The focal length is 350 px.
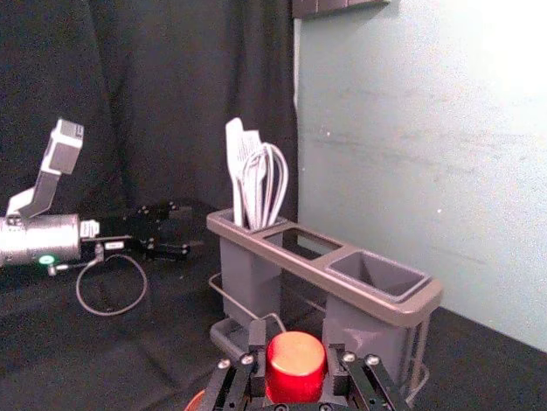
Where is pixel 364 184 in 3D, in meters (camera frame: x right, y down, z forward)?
(0.232, -0.052, 0.876)

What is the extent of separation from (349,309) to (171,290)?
336mm

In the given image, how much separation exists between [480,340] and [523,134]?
0.398 m

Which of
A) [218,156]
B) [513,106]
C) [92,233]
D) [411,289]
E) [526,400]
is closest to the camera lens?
[411,289]

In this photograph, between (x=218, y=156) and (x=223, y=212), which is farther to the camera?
(x=218, y=156)

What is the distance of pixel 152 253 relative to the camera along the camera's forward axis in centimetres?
43.5

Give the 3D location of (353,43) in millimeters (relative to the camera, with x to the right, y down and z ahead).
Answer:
(189, -384, 812)

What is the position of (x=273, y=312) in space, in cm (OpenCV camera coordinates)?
(0.0, 12.0, 38.7)

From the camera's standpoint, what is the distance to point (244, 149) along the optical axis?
13.96 inches

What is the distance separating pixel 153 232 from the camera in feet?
1.482

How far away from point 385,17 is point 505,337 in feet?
2.147

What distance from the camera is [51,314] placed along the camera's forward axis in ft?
1.535

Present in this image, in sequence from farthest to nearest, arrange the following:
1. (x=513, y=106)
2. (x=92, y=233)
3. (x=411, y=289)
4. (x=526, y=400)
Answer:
(x=513, y=106), (x=92, y=233), (x=526, y=400), (x=411, y=289)

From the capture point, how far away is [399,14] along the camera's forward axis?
28.34 inches

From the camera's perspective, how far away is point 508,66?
0.605 m

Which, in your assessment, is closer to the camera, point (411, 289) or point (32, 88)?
point (411, 289)

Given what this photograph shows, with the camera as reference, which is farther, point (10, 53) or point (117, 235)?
point (10, 53)

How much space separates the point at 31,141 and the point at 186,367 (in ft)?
1.995

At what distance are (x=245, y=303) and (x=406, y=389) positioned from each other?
170 mm

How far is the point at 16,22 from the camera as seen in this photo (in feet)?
2.070

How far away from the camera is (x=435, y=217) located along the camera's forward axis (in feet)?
2.499

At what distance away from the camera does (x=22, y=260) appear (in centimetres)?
38.4

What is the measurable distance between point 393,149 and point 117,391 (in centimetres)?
70.4
